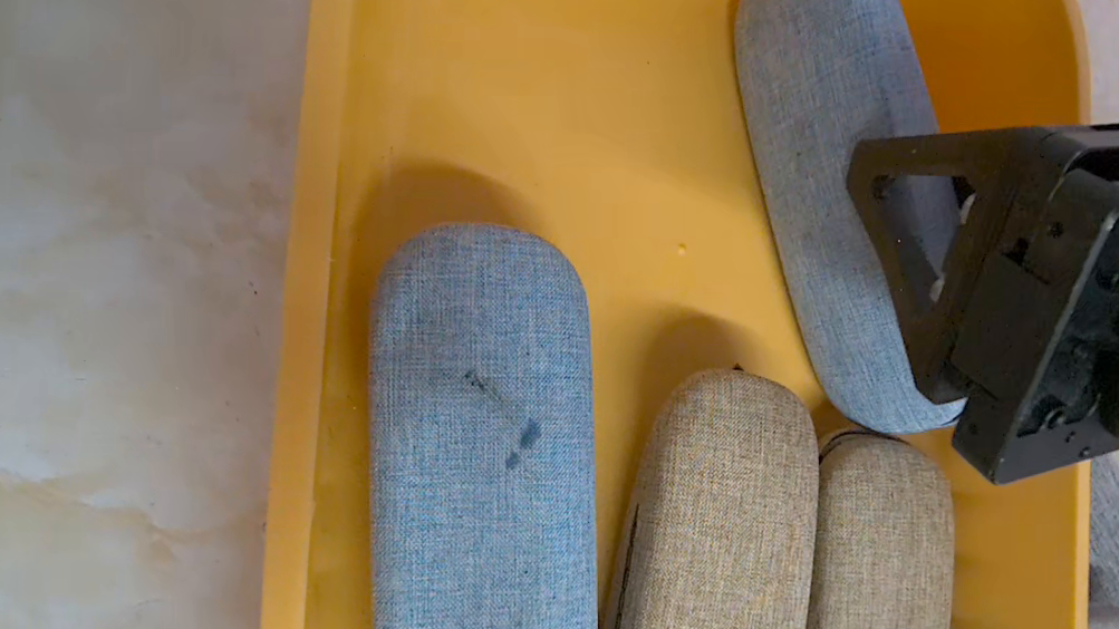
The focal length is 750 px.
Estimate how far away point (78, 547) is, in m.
0.183
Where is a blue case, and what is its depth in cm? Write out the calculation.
Pixel: (480, 303)
Opposite edges: (372, 537), (595, 533)
Apparent size = sqrt((595 - 372)^2 + (537 - 533)^2) = 223 px
Physical size ≈ 5.7 cm
Depth = focal length * physical size / apparent size = 750 * 5.7 / 223 = 19.2 cm
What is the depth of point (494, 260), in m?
0.196
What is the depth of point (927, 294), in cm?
20.8
